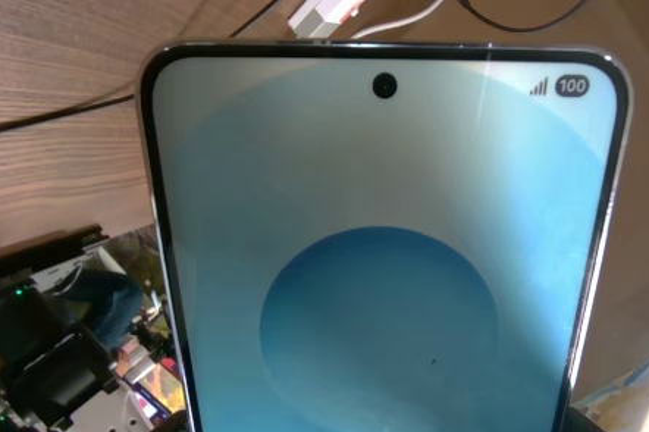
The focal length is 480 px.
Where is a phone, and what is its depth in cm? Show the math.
Position in the image: (382, 175)
Edges: (168, 285), (593, 285)
Size in the image = 593 − 168 = 425 px
Actual size ≈ 7.3 cm
Distance from the camera = focal length × actual size ÷ size in the image = 480 × 7.3 ÷ 425 = 8.2 cm
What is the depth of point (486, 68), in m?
0.070
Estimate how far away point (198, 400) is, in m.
0.091
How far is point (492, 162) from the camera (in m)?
0.074
